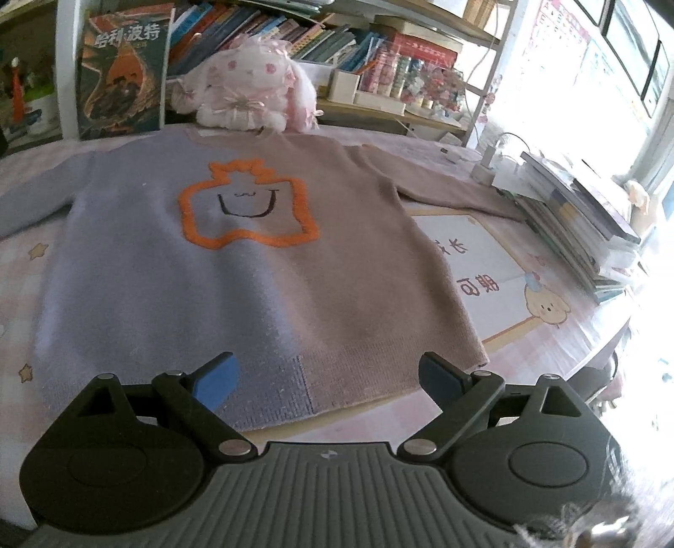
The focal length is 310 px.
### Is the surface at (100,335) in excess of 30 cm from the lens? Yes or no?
no

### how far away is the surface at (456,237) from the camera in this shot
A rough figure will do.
38 cm.

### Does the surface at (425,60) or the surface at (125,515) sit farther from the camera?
the surface at (425,60)

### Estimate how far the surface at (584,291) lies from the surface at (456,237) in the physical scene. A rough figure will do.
Around 26 cm.

